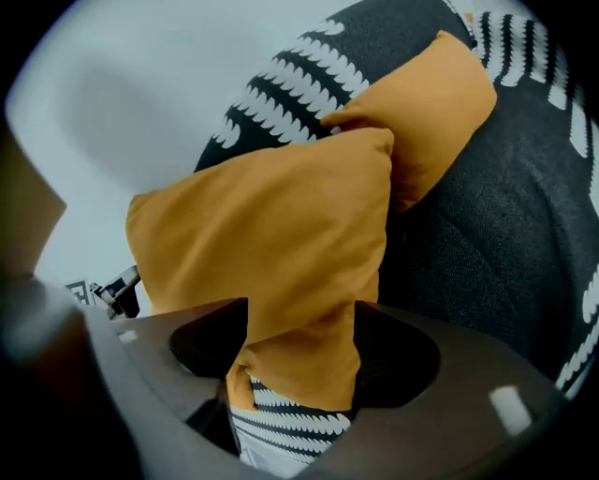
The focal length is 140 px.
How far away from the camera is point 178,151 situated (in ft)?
0.714

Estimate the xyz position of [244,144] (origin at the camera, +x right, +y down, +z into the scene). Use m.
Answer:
(-0.094, -0.159, 0.211)

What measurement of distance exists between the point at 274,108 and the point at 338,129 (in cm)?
11.2

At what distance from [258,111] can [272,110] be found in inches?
0.93

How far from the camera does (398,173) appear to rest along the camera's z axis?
0.558 feet

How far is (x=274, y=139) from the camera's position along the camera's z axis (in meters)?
0.211

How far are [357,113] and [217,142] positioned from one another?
0.237 metres

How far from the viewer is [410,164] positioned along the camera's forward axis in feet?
0.487

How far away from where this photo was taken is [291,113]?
0.188m

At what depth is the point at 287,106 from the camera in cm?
18.1

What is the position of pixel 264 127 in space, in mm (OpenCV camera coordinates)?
(-57, -182, 198)

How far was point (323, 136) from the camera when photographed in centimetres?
21.3

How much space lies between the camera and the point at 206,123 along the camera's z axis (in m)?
0.203

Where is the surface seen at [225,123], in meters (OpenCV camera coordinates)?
(-0.133, -0.204, 0.198)

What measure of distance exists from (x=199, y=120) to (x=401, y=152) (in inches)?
13.72

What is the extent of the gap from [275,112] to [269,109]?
0.042ft

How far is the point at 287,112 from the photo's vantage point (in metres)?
0.187
